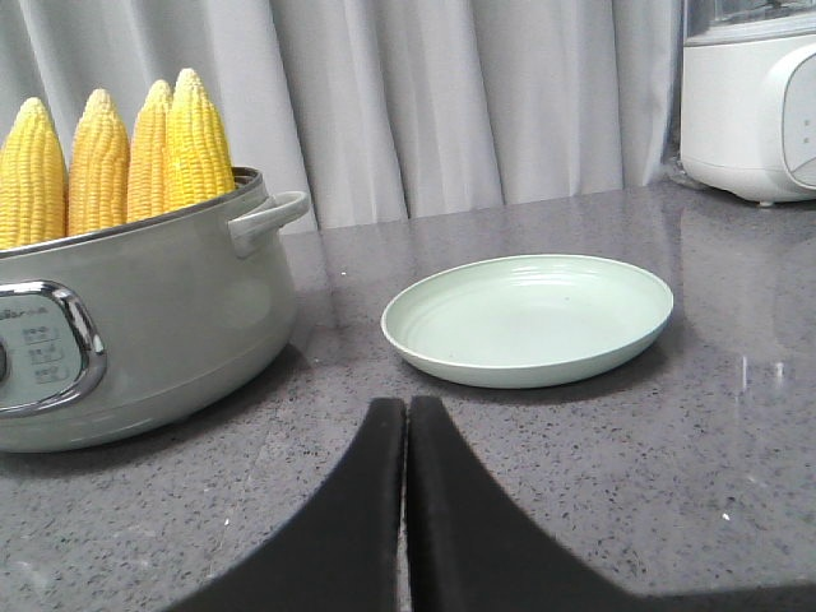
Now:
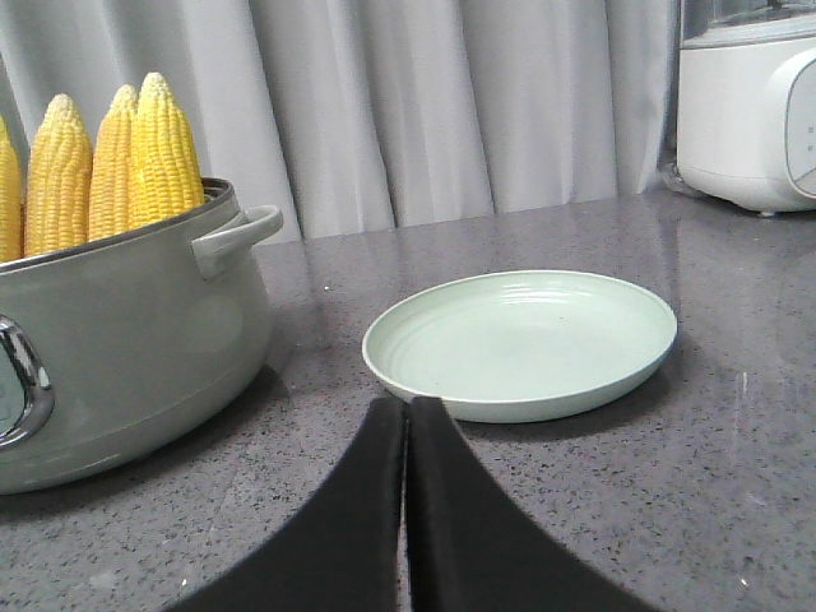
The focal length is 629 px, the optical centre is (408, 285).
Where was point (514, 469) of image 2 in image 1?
[522, 428]
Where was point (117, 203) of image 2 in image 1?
[154, 189]
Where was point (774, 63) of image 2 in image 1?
[772, 59]
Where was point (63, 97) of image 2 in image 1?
[101, 91]
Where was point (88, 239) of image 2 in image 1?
[127, 222]
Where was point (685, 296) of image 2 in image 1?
[684, 278]
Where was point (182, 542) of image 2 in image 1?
[223, 490]
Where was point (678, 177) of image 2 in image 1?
[682, 170]
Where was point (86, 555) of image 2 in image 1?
[136, 501]
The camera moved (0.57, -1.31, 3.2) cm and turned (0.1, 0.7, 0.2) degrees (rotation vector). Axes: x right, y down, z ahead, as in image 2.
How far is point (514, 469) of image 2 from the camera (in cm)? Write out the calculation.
In image 1: (522, 428)
Lens distortion: small
Corrected for the turn = (522, 428) rotated by (-0.1, -0.7, -0.2) degrees = (515, 428)
Shift in y = 428 - 469 = -41 px
Pixels from centre = 428 - 285 = 143 px
Depth = (focal length × move down - pixels from centre × move ahead) / shift = (629 × (-1.31) - 143 × 3.2) / (-41) = (-823.99 - 457.6) / (-41) = -1281.59 / (-41) = 31.3 cm
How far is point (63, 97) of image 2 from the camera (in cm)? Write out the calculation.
In image 1: (101, 91)
Lens distortion: small
Corrected for the turn = (101, 91) rotated by (-0.1, -0.7, -0.2) degrees = (91, 92)
Shift in x = 91 - 63 = 28 px
Pixels from centre = 91 - 408 = -317 px
Depth = (focal length × move right - pixels from centre × move ahead) / shift = (629 × 0.57 - (-317) × 3.2) / 28 = (358.53 - (-1014.4)) / 28 = 1372.93 / 28 = 49.0 cm
